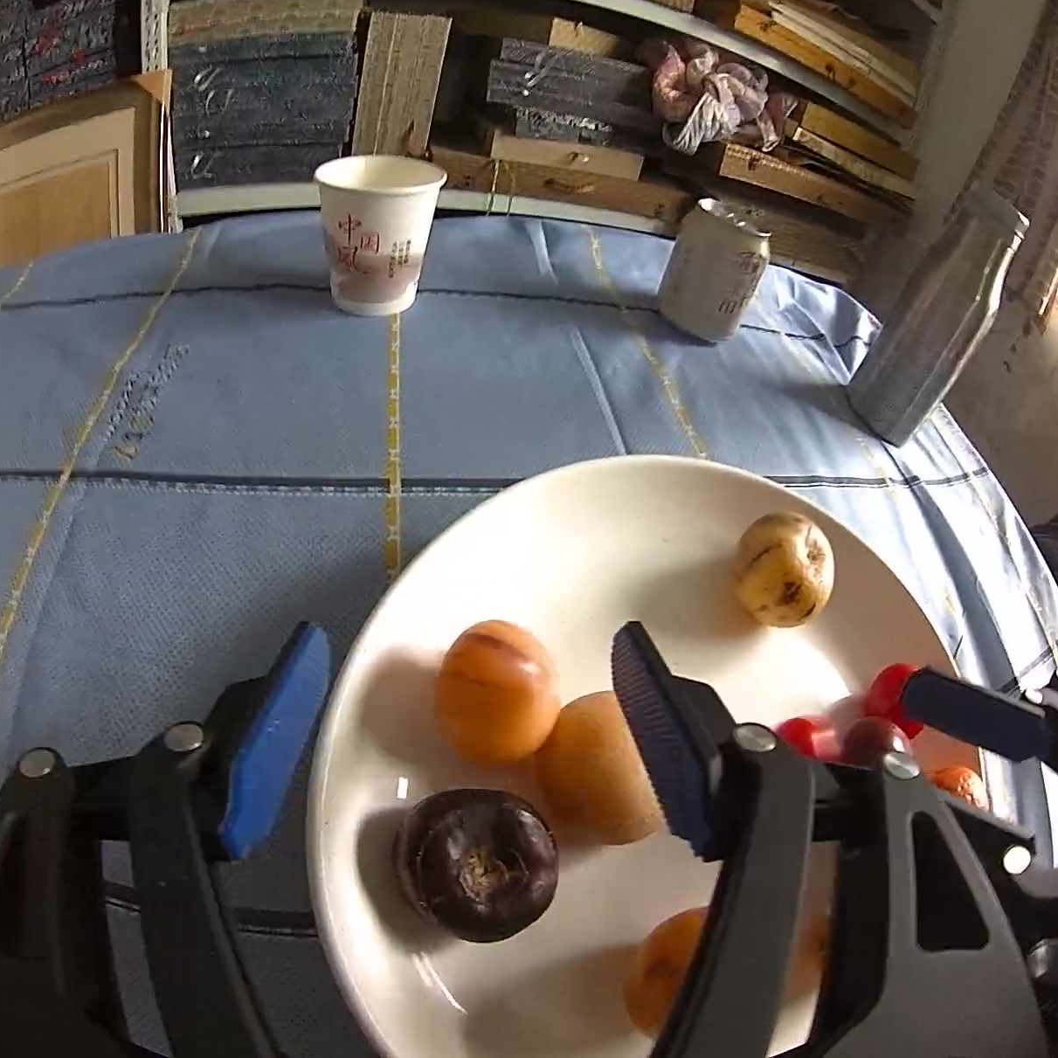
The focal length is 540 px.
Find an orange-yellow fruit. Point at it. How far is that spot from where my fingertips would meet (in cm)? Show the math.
Where the fingertips would meet: at (467, 638), depth ≈ 13.1 cm
Orange-yellow fruit: at (498, 705), depth ≈ 12.5 cm
Forward = object depth - fingertip depth = 12.5 - 13.1 = -0.6 cm
Right of the fingertips ≈ 0.8 cm
Down from the fingertips ≈ 1.6 cm
Total distance = sqrt(forward^2 + right^2 + down^2) = sqrt((-0.6)^2 + 0.8^2 + 1.6^2) = 1.9 cm
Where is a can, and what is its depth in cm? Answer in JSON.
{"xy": [716, 266], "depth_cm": 29.7}
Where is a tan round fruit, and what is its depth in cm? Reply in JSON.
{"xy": [784, 563], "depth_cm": 16.6}
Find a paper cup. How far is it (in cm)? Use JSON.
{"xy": [376, 200], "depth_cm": 24.2}
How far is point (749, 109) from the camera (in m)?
0.831
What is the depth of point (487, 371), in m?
0.280
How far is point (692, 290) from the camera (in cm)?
31.7
